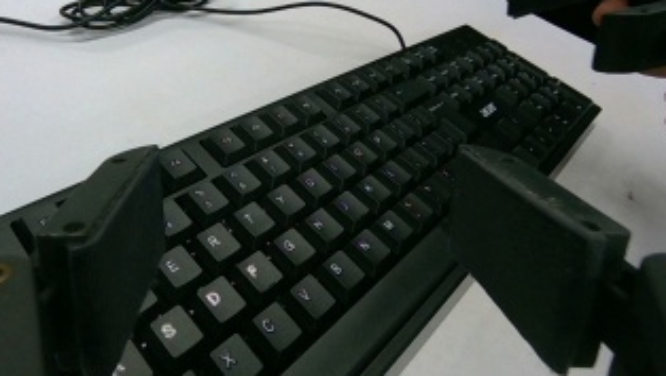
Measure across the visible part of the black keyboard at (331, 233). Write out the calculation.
Physical size ≈ 12.8 cm
Endpoints: (203, 131), (434, 315)
Size in the image = √((434 − 203)² + (315 − 131)²) = 295 px
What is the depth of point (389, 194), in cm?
21.8
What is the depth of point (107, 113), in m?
0.245
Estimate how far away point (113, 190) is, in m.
0.080
